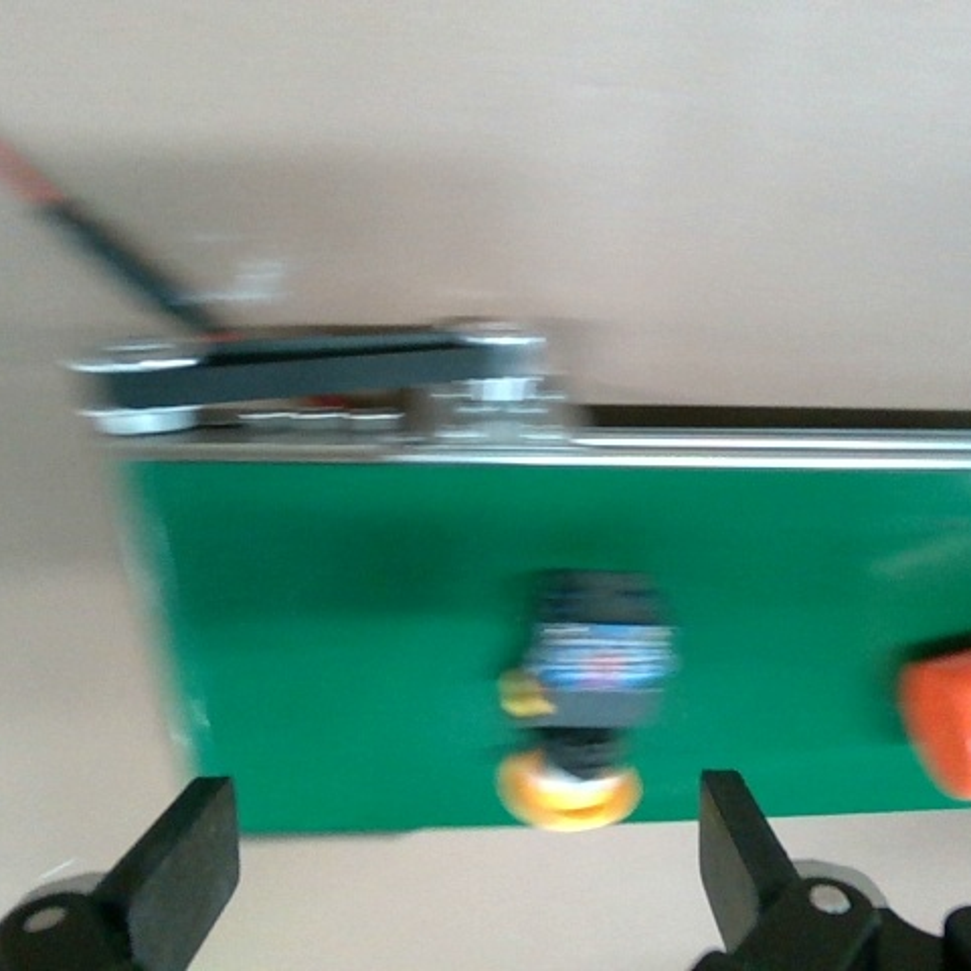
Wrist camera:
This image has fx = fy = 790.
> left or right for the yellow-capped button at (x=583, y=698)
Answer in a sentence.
With the gripper as reference, the yellow-capped button at (x=583, y=698) sits to the right.
